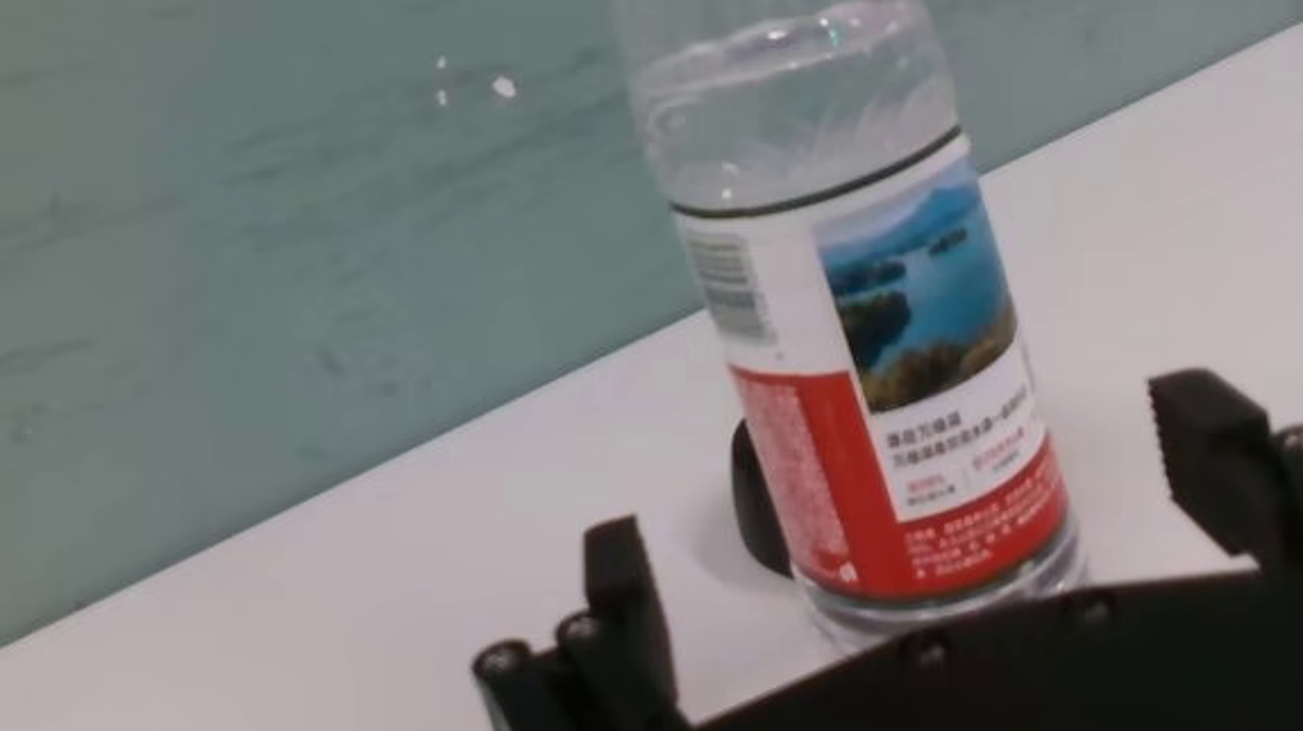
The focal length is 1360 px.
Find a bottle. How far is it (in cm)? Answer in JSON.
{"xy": [791, 91], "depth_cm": 25.5}
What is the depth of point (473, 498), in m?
0.492
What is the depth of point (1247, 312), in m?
0.440
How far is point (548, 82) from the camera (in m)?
0.561
